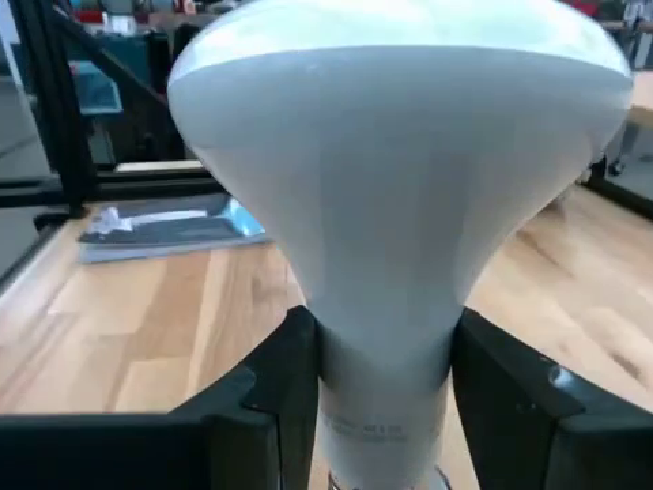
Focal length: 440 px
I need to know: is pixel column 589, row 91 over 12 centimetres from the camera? No.
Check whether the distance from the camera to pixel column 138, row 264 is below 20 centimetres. No.
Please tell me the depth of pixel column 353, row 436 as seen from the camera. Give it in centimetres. 10.3 centimetres.
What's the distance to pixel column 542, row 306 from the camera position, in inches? 14.9 inches.
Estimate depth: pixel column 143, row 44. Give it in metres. 1.987 metres.
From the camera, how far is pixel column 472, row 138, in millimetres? 63 millimetres.
